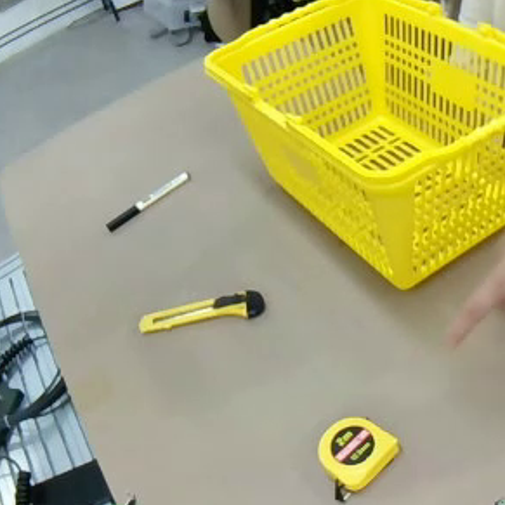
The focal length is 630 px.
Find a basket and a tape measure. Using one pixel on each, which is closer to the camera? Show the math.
Basket: at (401, 122), depth ≈ 82.1 cm
Tape measure: at (358, 448), depth ≈ 53.3 cm
Comparison: 53.3 < 82.1
Closer to the camera: tape measure
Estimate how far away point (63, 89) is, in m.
3.149
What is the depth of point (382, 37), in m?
0.757
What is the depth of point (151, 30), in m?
3.389
